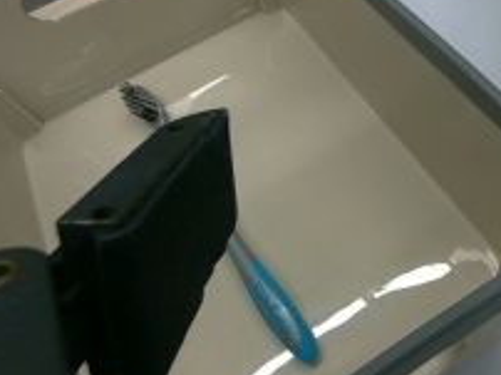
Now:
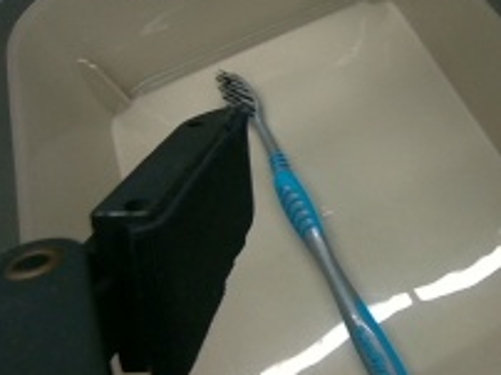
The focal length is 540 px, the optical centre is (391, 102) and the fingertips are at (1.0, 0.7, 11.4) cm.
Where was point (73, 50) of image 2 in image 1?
out of view
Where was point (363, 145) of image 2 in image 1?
[265, 136]
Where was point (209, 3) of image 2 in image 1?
[110, 24]
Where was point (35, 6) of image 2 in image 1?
out of view
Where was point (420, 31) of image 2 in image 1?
[314, 35]
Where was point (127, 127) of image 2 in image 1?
[40, 150]
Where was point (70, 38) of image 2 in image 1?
out of view
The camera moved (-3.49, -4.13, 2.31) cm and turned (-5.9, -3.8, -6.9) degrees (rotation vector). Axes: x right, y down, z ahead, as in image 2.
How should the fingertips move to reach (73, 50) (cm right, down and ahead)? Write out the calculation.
Match in image 1: out of view, so can't triangulate
Depth: about 26.4 cm
Right of the camera: about -15.7 cm
Down from the camera: about -2.5 cm
From the fingertips = (right, down, depth) - fingertips = (-15.7, -2.5, 26.4) - (1.0, 0.7, 11.4) = (-16.7, -3.2, 15.0) cm
Is that point where the fingertips would close? no
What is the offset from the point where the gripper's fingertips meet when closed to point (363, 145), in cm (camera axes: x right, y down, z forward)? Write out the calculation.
Match in image 1: (265, 136)
Lens distortion: small
With the camera's turn undone = (265, 136) rotated by (5.9, 3.8, 6.9) degrees = (302, 67)
Parallax in y = 67 - 145 = -78 px
Pixels from centre = 67 - 102 = -35 px
Depth = (focal length * move down - pixels from centre * move ahead) / parallax = (540 * (-4.13) - (-35) * 2.31) / (-78) = (-2230.2 - (-80.85)) / (-78) = -2149.35 / (-78) = 27.6 cm
Right of the camera = (x - centre x) * depth / focal length = (363 - 391) * 27.6 / 540 = -1.4 cm
Down from the camera = (y - centre y) * depth / focal length = (145 - 102) * 27.6 / 540 = 2.2 cm
From the fingertips = (right, down, depth) - fingertips = (-1.4, 2.2, 27.6) - (1.0, 0.7, 11.4) = (-2.4, 1.5, 16.2) cm
Is that point where the fingertips would close? no
